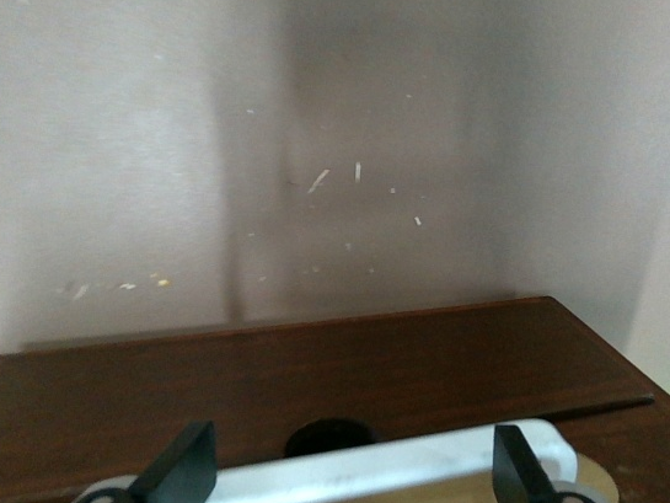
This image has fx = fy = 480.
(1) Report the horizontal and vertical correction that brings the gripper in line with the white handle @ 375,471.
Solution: Right: 0.9 centimetres; down: 0.1 centimetres
